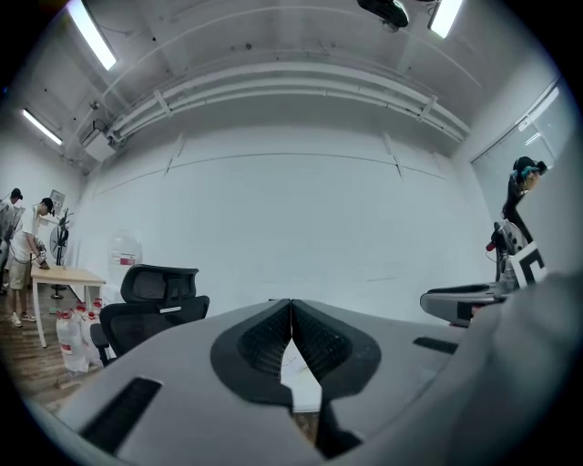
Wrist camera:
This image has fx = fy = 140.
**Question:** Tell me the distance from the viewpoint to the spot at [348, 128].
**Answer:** 130.2 cm

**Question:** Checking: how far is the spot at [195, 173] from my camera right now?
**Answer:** 117.2 cm

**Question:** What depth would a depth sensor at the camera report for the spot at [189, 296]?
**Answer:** 53.4 cm

